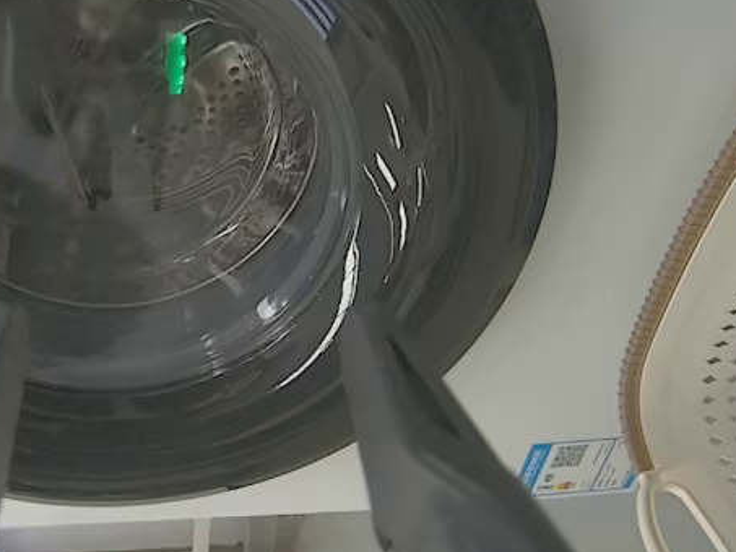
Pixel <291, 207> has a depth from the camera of 483 mm.
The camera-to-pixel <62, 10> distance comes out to 361 mm.
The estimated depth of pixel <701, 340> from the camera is 515 mm.
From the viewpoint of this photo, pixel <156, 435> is 521 mm away.
